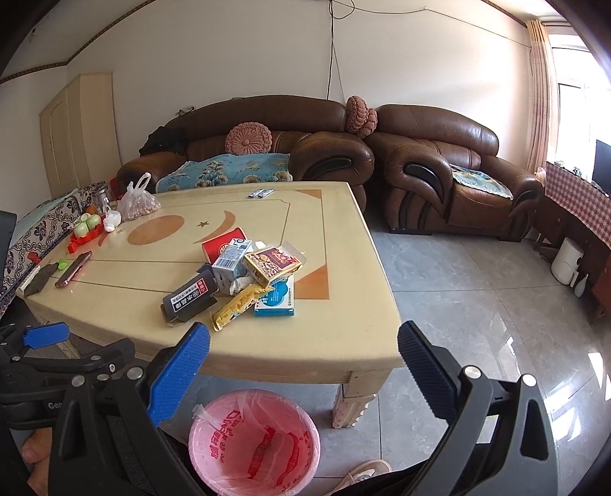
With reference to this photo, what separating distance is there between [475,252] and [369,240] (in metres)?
1.271

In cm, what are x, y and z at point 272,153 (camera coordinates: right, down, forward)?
(-22.0, -75.5, 157.8)

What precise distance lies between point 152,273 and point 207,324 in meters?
0.226

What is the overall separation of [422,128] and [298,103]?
104.5 centimetres

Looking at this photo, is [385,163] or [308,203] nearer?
[308,203]

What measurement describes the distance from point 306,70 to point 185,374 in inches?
89.38

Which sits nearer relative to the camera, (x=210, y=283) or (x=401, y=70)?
(x=210, y=283)

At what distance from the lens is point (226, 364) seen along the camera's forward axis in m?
0.309

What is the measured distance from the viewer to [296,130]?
1.670 m

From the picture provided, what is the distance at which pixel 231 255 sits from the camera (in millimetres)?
381

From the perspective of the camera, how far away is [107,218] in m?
0.623

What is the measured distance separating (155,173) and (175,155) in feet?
1.082

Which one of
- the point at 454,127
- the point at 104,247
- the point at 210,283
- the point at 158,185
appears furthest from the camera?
the point at 454,127

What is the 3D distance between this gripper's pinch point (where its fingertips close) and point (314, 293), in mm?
273

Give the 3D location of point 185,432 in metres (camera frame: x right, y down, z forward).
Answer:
(-0.373, 0.557, 0.525)

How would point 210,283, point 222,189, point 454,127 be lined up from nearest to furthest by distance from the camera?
point 210,283 → point 222,189 → point 454,127

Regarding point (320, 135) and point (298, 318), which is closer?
point (298, 318)

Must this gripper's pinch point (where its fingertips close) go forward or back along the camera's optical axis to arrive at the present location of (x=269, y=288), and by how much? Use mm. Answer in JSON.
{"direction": "forward", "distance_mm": 223}

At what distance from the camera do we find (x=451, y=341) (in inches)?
30.60

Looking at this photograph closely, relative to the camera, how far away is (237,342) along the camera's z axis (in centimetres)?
31.8

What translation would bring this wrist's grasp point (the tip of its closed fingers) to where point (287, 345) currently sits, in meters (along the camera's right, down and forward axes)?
(-0.022, 0.088, 0.186)

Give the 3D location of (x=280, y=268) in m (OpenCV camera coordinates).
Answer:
(-0.036, 0.017, 0.372)

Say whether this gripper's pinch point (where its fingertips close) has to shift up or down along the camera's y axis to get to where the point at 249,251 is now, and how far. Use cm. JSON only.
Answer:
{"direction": "up", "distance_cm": 4.8}

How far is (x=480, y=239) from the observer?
1425mm

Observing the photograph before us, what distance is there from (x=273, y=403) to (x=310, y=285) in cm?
27.0

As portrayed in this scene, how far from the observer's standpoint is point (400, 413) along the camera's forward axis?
1.896 feet

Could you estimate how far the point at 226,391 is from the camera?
0.667 metres
